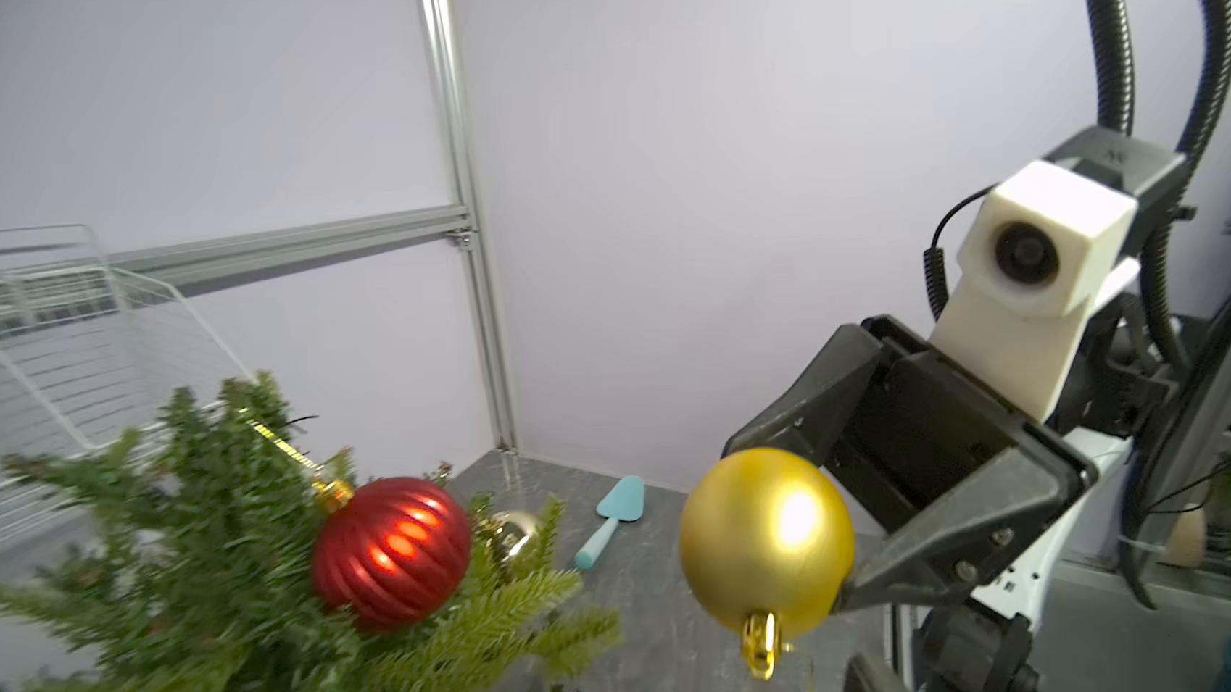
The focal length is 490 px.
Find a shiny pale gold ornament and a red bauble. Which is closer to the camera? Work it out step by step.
Shiny pale gold ornament: pixel (767, 544), depth ≈ 13.0 cm
Red bauble: pixel (395, 541), depth ≈ 18.4 cm
Depths: 13.0 < 18.4
Closer to the camera: shiny pale gold ornament
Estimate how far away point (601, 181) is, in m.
0.724
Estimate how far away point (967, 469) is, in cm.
17.4
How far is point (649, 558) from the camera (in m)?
0.687
